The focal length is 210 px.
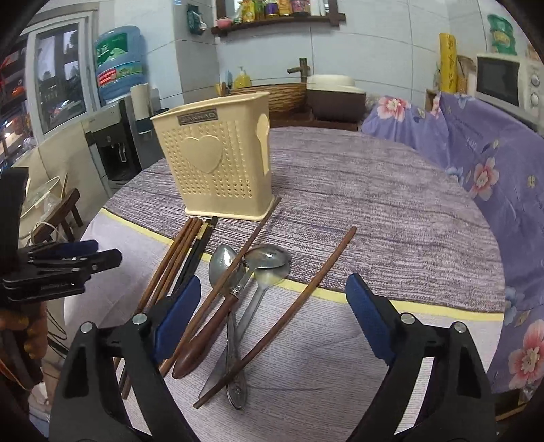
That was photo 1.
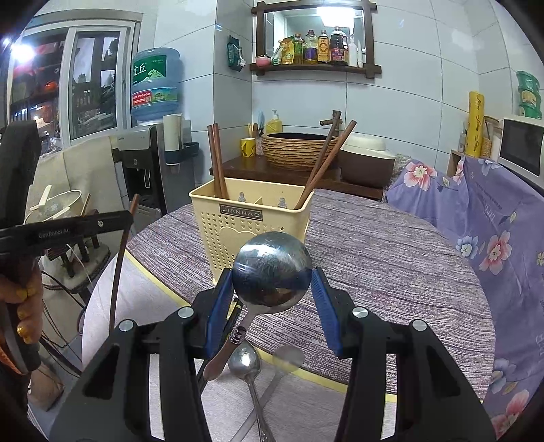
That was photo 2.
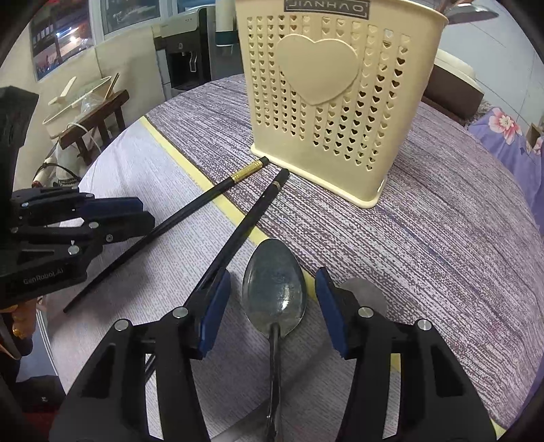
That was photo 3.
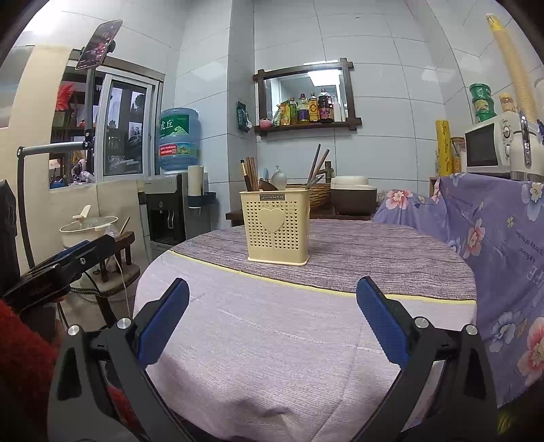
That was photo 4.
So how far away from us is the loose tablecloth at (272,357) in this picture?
183mm
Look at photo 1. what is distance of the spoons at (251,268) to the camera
198mm
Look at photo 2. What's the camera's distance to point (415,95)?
813mm
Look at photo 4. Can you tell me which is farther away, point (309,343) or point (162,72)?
point (162,72)
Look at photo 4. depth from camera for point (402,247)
458mm
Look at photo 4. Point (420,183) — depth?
1162mm
